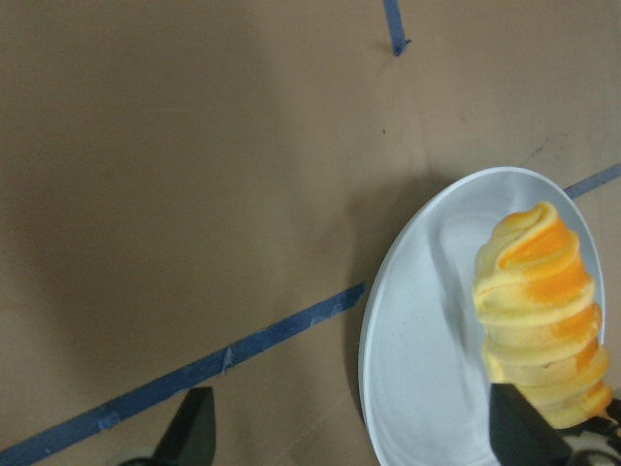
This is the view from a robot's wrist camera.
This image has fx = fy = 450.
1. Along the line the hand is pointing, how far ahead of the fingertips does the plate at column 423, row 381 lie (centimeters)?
Approximately 9.3 centimeters.
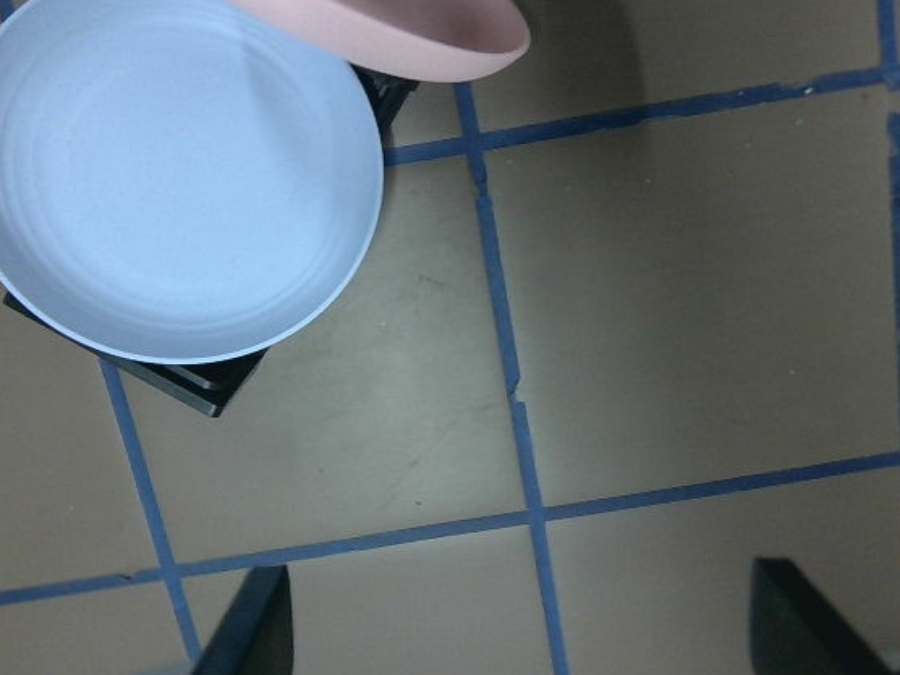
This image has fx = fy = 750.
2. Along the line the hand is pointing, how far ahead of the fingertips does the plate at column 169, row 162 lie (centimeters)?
Approximately 25.3 centimeters.
